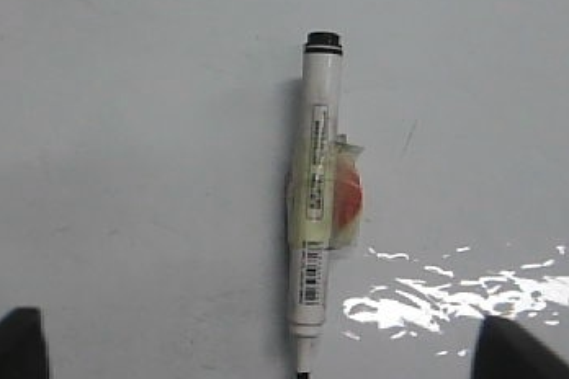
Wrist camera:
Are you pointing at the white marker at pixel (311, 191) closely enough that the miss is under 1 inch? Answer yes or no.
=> no
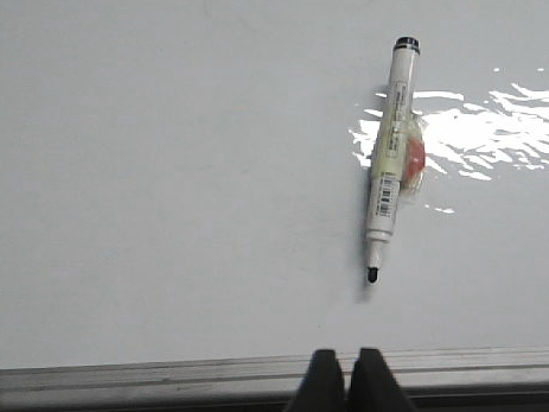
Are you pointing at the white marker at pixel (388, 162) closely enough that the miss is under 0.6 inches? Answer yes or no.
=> no
